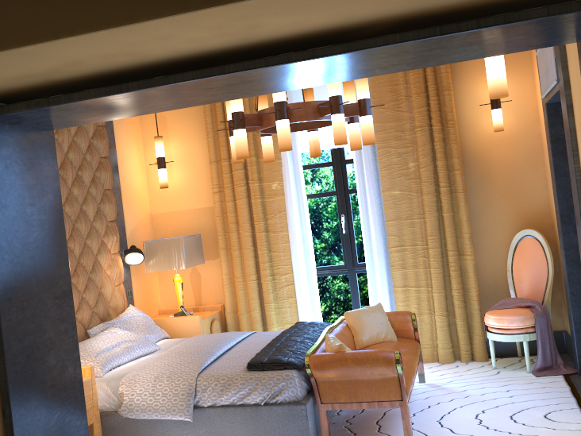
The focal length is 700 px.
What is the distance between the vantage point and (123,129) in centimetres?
696

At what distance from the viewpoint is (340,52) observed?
2.54m

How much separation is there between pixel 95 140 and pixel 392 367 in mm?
3380

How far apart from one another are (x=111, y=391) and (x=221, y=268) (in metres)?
2.33

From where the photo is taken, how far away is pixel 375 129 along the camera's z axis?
6612mm

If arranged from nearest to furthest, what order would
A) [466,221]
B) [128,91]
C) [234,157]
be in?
[128,91], [234,157], [466,221]

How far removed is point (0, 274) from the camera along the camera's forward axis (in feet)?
9.73

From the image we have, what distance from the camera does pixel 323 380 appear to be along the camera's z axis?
4.61 meters

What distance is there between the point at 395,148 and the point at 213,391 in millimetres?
3012

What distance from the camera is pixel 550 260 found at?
6134 millimetres

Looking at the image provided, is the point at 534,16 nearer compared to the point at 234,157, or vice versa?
the point at 534,16

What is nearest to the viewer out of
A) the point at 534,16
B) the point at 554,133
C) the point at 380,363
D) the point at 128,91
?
the point at 534,16

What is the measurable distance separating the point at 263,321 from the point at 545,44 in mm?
4635

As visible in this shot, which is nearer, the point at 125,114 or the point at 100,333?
the point at 125,114

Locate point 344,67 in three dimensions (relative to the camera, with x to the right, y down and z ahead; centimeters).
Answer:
(21, -60, 281)

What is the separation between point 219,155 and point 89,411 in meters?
3.15

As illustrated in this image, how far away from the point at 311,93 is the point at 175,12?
338cm

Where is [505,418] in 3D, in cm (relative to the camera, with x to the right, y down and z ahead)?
(143, 134, 480)

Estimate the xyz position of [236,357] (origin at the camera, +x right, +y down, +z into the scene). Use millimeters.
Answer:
(-387, 1006, 5078)

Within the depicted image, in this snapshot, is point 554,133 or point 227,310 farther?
point 227,310

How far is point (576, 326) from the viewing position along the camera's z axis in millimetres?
5652

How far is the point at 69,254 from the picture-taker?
18.3 feet

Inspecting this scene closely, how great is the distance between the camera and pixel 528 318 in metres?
5.84
